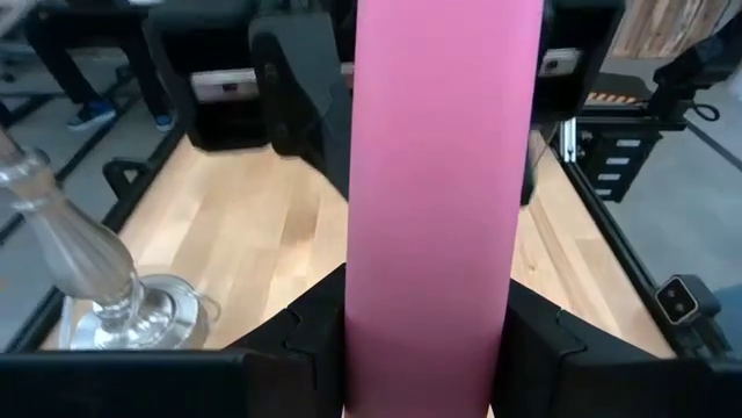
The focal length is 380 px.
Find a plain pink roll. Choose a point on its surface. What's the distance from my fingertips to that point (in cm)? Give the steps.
Where the fingertips would meet: at (409, 278), depth: about 11.0 cm
Plain pink roll: at (446, 52), depth: about 5.8 cm
Ahead = object depth - fingertip depth = 5.8 - 11.0 = -5.2 cm
Right of the fingertips: about 0.1 cm
Down from the fingertips: about -4.4 cm
Total distance = sqrt(ahead^2 + right^2 + down^2) = sqrt((-5.2)^2 + 0.1^2 + (-4.4)^2) = 6.8 cm
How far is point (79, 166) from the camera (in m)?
2.104
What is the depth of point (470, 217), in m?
0.064
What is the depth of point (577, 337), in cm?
6.4
